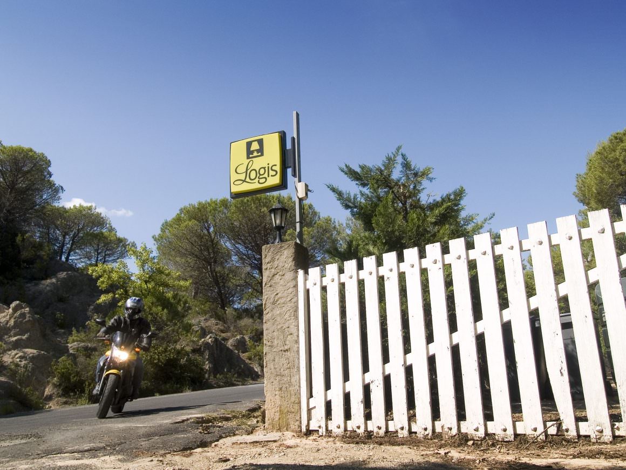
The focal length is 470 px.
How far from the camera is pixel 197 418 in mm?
4992

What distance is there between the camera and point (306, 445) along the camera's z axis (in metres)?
3.49

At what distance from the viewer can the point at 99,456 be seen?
3305 mm

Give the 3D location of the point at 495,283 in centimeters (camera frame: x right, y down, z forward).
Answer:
(127, 34, 325)

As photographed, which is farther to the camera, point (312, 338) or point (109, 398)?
point (109, 398)

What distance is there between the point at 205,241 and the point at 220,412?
1007 inches

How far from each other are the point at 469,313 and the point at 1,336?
19009 mm

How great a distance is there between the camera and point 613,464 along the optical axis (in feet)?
8.16

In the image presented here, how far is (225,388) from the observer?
46.5 ft

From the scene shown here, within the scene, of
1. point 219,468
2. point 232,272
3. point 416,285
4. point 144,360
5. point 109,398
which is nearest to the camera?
point 219,468

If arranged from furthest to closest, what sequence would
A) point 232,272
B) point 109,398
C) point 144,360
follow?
point 232,272, point 144,360, point 109,398

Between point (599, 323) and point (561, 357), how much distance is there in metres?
4.38

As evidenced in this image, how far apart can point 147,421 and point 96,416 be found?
120 centimetres

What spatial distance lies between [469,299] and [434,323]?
0.31 meters

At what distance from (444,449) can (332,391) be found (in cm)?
102

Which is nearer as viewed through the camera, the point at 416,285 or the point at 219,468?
the point at 219,468

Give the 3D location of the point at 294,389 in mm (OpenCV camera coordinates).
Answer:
(-160, 1324, 4020)

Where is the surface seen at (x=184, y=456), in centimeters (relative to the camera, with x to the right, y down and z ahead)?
(-91, 156, 330)

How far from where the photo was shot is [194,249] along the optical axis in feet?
99.9

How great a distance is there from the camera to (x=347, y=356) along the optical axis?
4.26 m

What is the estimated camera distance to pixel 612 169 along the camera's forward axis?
2128 cm

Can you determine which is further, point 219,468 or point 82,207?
point 82,207

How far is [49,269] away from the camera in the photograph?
32344 mm
